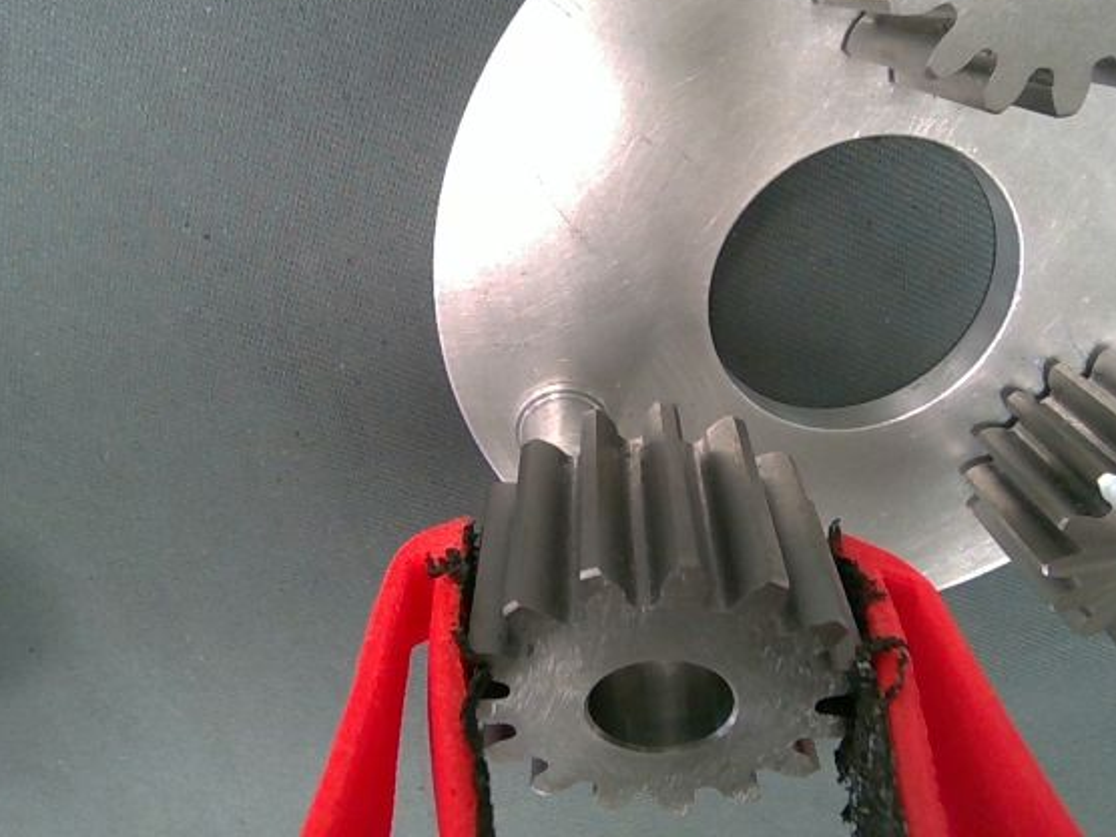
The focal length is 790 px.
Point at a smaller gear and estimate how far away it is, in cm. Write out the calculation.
Pixel: (1084, 484)
Edges: (1082, 376), (1082, 633)
Apparent size = 633 - 376 = 257 px
Physical size ≈ 4.0 cm
Depth = focal length * physical size / apparent size = 790 * 4.0 / 257 = 12.3 cm
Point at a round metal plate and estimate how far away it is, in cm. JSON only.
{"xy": [669, 73], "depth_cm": 10.7}
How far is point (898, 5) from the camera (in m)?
0.086
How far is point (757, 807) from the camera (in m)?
0.201
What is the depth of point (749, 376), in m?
0.139
